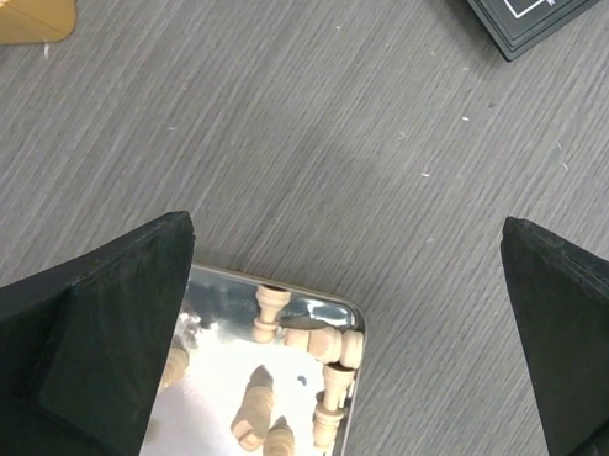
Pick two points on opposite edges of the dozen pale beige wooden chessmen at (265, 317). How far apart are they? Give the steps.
Real size ≈ 2.8 cm
Opposite edges: (257, 342), (276, 287)
Size in pixels = sqrt((276 - 257)^2 + (342 - 287)^2) = 58 px
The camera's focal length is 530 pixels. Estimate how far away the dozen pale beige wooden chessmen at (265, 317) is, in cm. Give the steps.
Distance from the camera = focal length * real size / size in pixels = 530 * 2.8 / 58 = 25.6 cm
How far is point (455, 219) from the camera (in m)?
0.267
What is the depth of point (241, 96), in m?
0.266
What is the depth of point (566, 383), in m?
0.106
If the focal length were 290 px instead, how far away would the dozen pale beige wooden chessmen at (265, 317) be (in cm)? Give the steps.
Distance from the camera = focal length * real size / size in pixels = 290 * 2.8 / 58 = 14.0 cm
